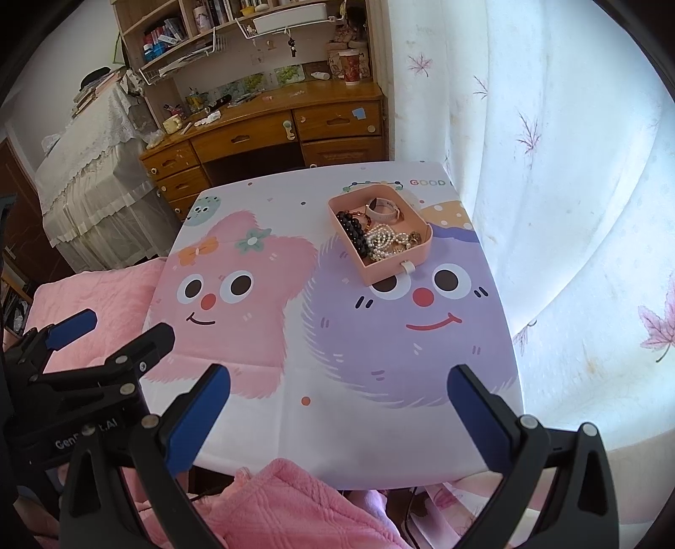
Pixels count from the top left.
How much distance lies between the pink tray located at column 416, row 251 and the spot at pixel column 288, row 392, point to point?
Roughly 27.3 centimeters.

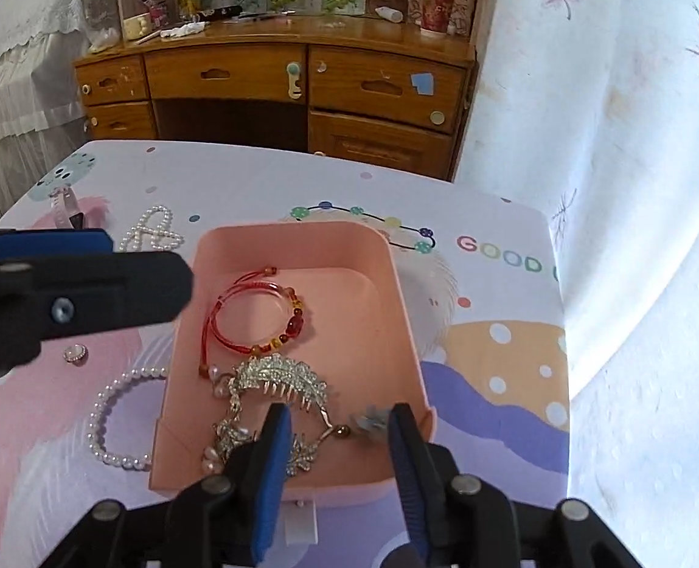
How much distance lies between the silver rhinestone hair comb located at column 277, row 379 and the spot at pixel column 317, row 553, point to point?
Roughly 9.9 centimeters.

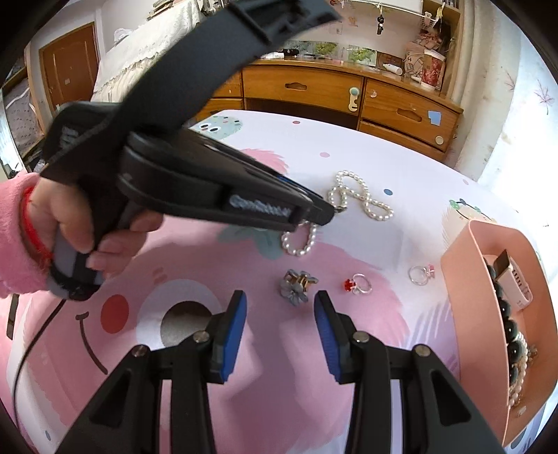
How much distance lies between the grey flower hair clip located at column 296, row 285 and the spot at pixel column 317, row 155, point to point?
Roughly 17.5 centimeters.

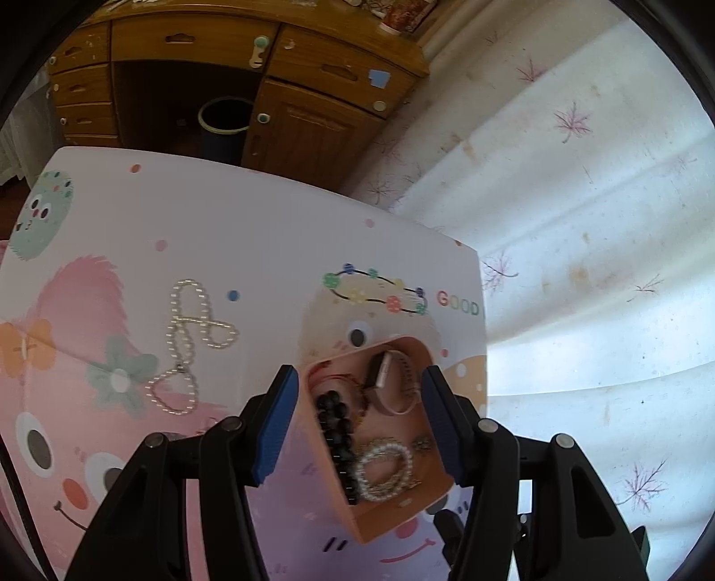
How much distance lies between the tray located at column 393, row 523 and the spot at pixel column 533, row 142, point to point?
Roughly 46.6 centimeters.

